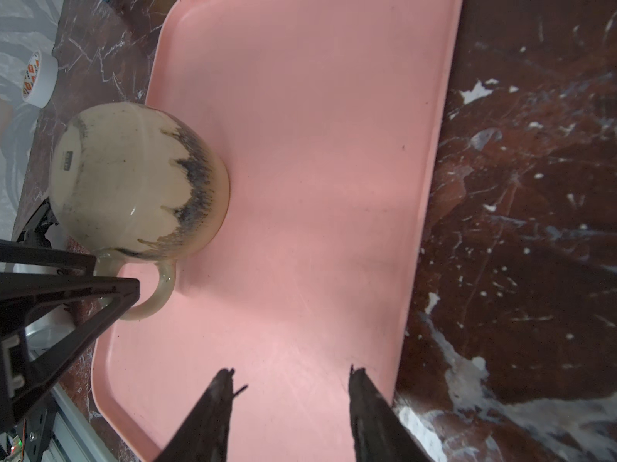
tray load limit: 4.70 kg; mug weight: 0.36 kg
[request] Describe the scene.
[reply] A beige ceramic mug with a dark, drippy glaze band lies on its side on a pink tray, which rests on a dark reddish-brown marbled surface. Black gripper fingers show at the bottom, and another dark, open-framed gripper reaches in from the left near the mug's handle. Some clear plastic and a small white round object are at the upper left.
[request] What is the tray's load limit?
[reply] 4.70 kg
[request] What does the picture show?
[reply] A glazed beige mug tipped over on a pink tray, with dark robot gripper parts near it and at the bottom of the view.
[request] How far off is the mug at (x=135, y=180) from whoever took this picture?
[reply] 13.7 cm
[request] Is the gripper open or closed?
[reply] It's open.
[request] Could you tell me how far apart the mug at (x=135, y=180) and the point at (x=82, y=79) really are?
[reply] 40.2 cm
